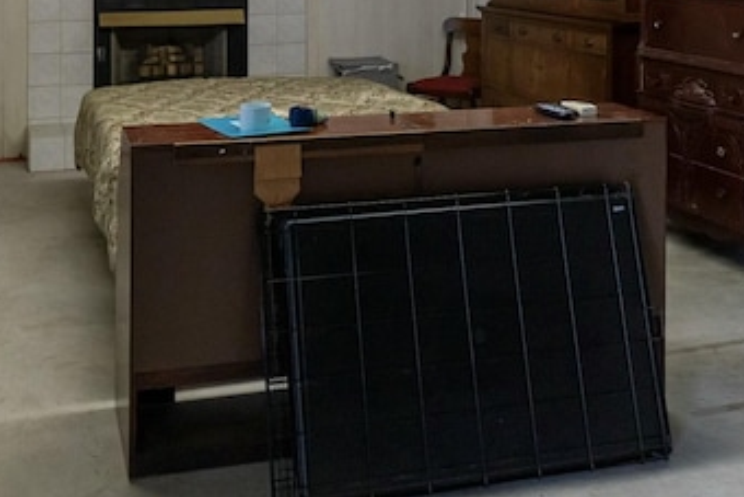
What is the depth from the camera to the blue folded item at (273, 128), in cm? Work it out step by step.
Edge pixels: (214, 132), (308, 128)
Actual span across the view ≈ 23.7 cm
Span in the image = sqrt((308 - 214)^2 + (132 - 128)^2) = 94 px
Focal length ≈ 1120 px
Depth = focal length * actual span / span in the image = 1120 * 23.7 / 94 = 282.4 cm
